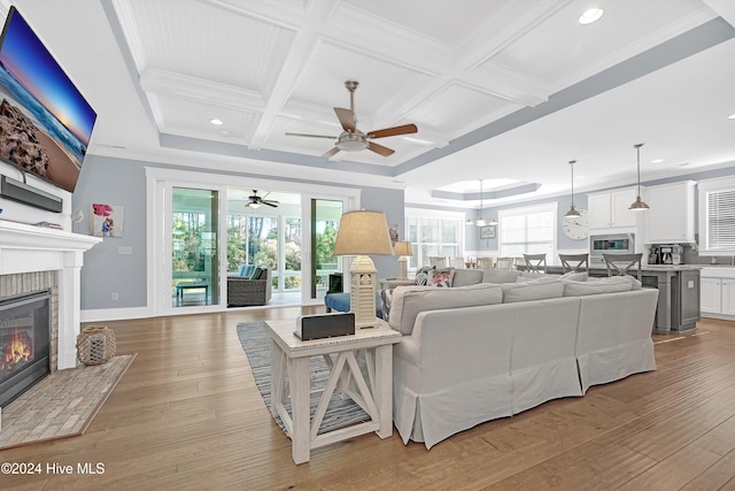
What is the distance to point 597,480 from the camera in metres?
1.58

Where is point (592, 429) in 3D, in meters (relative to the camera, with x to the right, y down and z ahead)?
(1.34, 1.10, 2.03)

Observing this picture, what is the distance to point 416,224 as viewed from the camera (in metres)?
9.58

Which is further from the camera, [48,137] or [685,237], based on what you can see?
[685,237]

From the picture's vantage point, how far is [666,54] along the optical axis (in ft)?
9.23

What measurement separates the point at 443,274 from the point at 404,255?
112 cm

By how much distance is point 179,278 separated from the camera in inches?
220

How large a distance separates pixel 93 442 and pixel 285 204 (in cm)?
771

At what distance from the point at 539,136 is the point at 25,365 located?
5661 millimetres

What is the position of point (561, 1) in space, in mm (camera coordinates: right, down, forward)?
(1327, -1669, 2328)

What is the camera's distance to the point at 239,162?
5.73 metres

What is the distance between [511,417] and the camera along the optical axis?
2.16 m

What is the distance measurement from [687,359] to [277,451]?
4.01 meters

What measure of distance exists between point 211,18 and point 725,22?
3.88 meters

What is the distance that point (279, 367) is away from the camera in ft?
7.19

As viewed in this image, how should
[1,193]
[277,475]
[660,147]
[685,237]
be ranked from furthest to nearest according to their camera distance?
[685,237]
[660,147]
[1,193]
[277,475]

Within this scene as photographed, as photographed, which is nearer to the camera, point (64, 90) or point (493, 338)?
point (493, 338)

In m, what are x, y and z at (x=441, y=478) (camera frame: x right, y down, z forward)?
(0.35, 1.09, 1.58)

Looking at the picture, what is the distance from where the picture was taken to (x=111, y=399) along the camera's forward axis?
95.1 inches

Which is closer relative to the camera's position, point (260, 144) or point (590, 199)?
point (260, 144)

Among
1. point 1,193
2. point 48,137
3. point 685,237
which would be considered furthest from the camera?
point 685,237

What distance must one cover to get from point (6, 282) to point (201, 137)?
358 centimetres

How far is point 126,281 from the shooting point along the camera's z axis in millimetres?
5129
